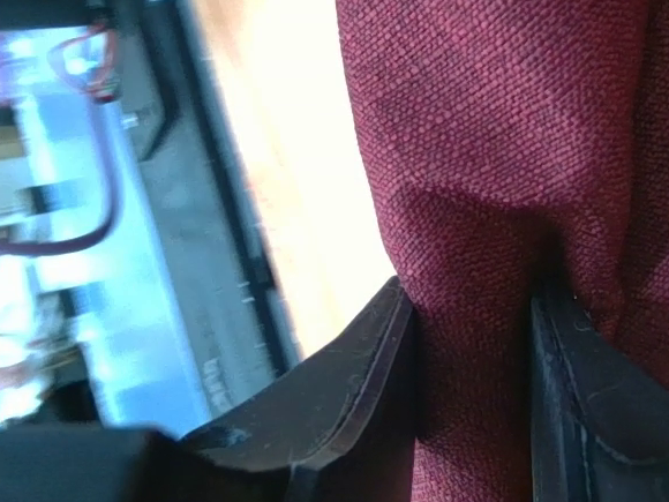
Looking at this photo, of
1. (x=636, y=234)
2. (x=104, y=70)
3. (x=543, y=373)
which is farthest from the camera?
(x=104, y=70)

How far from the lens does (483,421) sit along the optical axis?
0.409ft

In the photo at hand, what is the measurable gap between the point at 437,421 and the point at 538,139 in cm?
5.1

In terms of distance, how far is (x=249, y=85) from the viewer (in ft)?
0.93

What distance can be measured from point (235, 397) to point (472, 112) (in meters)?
0.30

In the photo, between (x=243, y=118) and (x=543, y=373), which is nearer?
(x=543, y=373)

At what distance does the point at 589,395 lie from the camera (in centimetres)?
8.2

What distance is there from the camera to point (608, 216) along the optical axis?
0.371ft

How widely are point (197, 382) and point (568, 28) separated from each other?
36.7 centimetres

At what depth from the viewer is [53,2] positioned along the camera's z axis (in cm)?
37.6

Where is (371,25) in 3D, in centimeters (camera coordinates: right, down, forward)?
(0.6, -3.5, 11.5)

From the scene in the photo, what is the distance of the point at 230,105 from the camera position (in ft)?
1.01

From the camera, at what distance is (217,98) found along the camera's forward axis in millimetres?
345

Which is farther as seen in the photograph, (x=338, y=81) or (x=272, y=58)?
(x=272, y=58)

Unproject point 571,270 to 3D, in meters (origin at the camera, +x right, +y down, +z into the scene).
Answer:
(0.040, 0.003, 0.120)

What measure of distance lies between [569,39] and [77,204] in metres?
0.63

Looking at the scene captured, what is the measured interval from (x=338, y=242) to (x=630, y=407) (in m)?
0.17

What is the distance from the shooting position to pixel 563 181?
0.11m

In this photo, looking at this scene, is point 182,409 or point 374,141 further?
point 182,409

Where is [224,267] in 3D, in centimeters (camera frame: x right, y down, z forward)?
(-4.8, 0.7, 35.8)

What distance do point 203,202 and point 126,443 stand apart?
13.03 inches

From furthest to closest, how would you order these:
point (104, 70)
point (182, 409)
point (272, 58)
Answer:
point (182, 409), point (104, 70), point (272, 58)

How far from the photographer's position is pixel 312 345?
290mm
